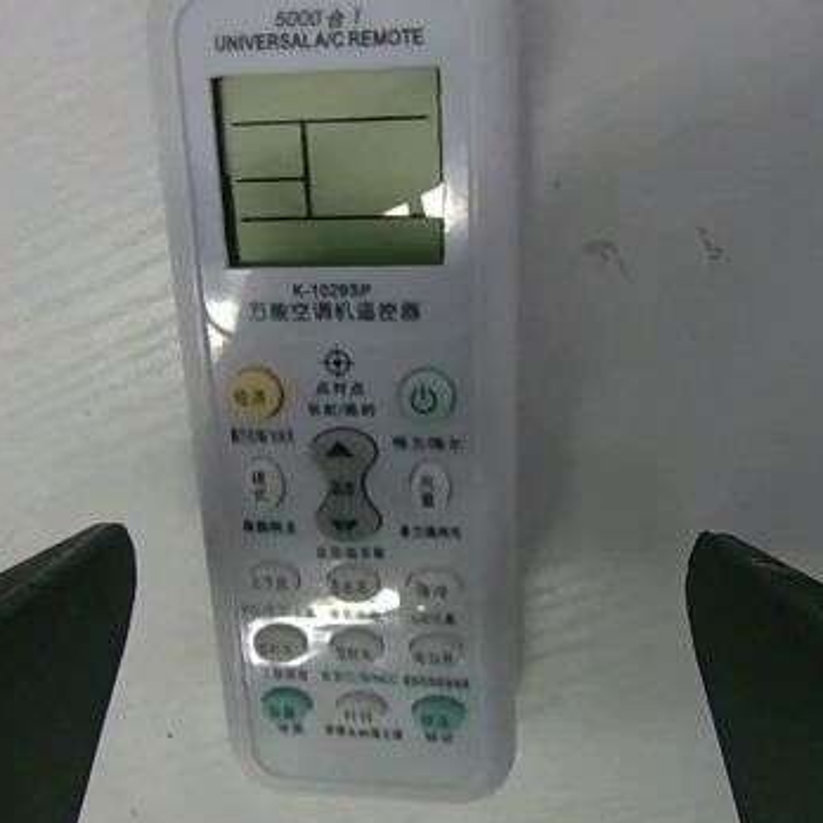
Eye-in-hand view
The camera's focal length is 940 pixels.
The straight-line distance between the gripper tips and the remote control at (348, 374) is 3.1 centimetres.
